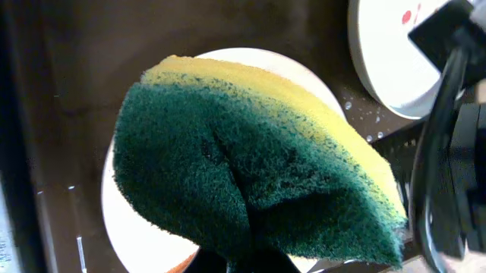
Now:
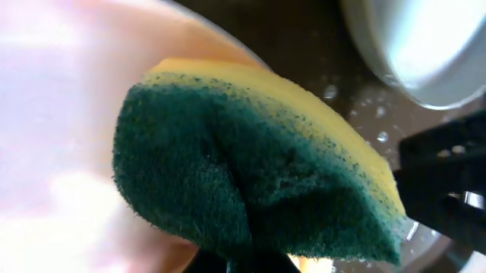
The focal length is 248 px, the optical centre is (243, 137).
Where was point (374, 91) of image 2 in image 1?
[374, 107]
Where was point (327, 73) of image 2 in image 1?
[346, 96]
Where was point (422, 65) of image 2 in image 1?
[404, 95]
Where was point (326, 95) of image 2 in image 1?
[346, 107]
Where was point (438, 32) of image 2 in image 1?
[413, 77]
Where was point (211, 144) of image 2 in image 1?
moved
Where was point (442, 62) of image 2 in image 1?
[417, 94]
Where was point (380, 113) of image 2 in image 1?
[377, 120]
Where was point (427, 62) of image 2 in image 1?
[407, 93]
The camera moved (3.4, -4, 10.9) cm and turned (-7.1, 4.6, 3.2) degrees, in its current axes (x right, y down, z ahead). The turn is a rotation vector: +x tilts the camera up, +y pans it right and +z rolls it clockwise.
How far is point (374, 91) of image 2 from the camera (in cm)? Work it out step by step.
Same point in image 1: (374, 107)
Lens distortion: small
Without the rotation = (374, 107) rotated by (7.1, -4.6, -3.2) degrees = (350, 70)
Disparity in x = 350 − 374 = -24 px
Pixels from centre = 350 − 243 = 107 px
Depth = (focal length × move right − pixels from centre × move ahead) ÷ disparity = (248 × 3.4 − 107 × 10.9) ÷ (-24) = (843.2 − 1166.3) ÷ (-24) = -323.1 ÷ (-24) = 13.5 cm
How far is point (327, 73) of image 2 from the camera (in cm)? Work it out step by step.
Same point in image 1: (346, 96)
Lens distortion: small
Without the rotation = (346, 96) rotated by (7.1, -4.6, -3.2) degrees = (323, 60)
Disparity in y = 60 − 73 = -13 px
Pixels from centre = 60 − 137 = -77 px
Depth = (focal length × move down − pixels from centre × move ahead) ÷ disparity = (248 × (-4) − (-77) × 10.9) ÷ (-13) = (-992 − (-839.3)) ÷ (-13) = -152.7 ÷ (-13) = 11.7 cm
